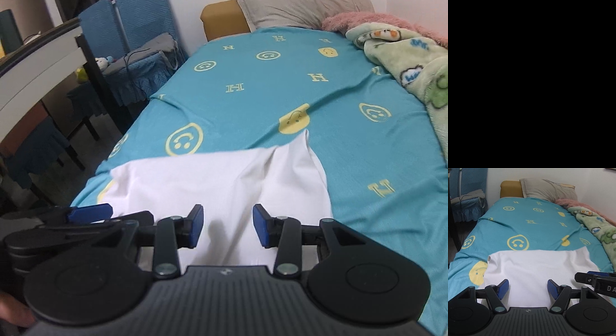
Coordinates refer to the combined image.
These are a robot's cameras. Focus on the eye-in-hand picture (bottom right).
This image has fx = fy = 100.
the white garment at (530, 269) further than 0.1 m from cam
yes
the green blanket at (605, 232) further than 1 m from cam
no
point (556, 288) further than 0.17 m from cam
no
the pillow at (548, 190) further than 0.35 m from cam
yes
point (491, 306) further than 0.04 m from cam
yes
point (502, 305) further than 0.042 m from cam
yes
